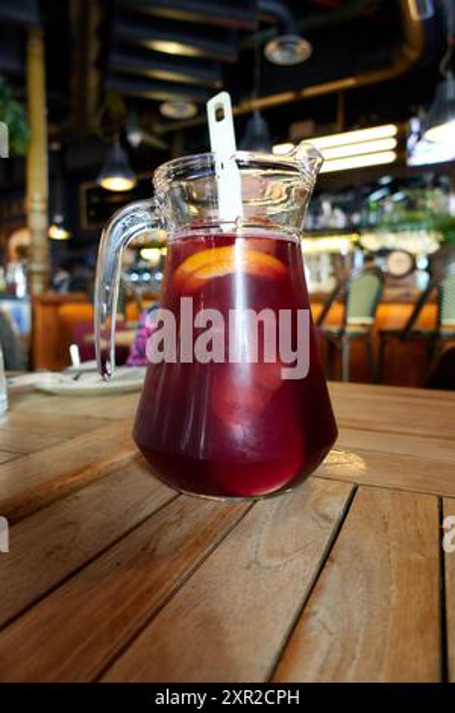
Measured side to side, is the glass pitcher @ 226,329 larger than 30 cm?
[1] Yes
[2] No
2
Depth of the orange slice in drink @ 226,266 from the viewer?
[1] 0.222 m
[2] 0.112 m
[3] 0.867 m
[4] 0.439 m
4
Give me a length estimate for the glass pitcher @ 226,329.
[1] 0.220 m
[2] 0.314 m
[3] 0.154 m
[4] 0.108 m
1
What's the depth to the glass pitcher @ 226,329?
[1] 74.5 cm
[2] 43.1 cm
2
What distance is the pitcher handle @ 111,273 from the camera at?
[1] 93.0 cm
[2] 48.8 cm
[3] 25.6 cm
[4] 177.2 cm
2
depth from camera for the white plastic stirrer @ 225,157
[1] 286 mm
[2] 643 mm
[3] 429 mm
3
